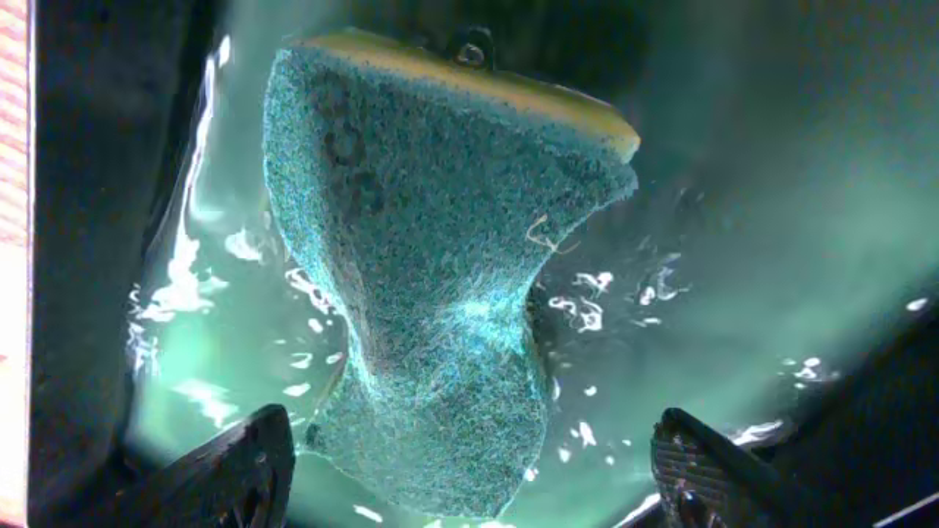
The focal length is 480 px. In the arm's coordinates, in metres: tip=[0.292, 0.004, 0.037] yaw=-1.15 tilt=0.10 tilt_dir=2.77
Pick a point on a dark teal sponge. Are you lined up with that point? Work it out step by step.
Dark teal sponge: at (418, 170)
Spot straight below the gripper: (474, 369)
Gap right in the image ≈ -0.010 m
Gap up in the image ≈ 0.048 m
Image right, in the arm's axes = (cos(yaw), sin(yaw)) = (cos(-1.15), sin(-1.15)) = (0.408, -0.913)
Image up, in the arm's axes = (-sin(yaw), cos(yaw)) = (0.913, 0.408)
Move = gap right × image right + gap up × image up = -0.010 × (0.408, -0.913) + 0.048 × (0.913, 0.408) = (0.040, 0.029) m
Target = tip + move = (0.292, 0.004) + (0.040, 0.029) = (0.332, 0.033) m
Length of the move = √(0.040² + 0.029²) = 0.049 m
Lined up (within 0.02 m)? 0.049 ≥ 0.02, so no
